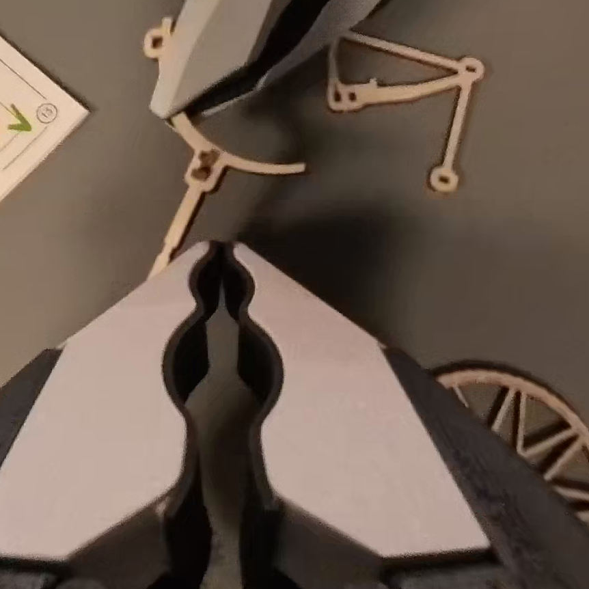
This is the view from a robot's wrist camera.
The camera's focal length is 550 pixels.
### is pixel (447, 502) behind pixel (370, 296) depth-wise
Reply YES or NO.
NO.

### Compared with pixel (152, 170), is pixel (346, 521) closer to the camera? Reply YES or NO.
YES.

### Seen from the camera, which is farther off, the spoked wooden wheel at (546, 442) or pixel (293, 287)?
spoked wooden wheel at (546, 442)

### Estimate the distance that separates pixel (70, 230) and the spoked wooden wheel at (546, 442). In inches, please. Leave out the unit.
6

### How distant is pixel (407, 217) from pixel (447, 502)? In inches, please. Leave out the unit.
4

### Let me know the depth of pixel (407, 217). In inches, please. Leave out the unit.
7

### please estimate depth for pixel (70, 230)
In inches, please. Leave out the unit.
6

